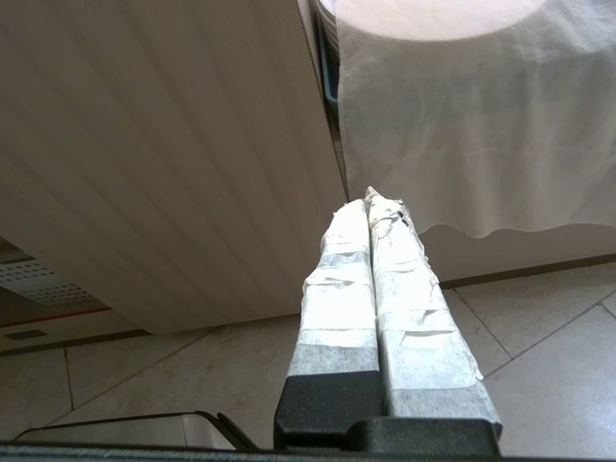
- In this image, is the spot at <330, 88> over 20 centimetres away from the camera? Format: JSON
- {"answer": true}
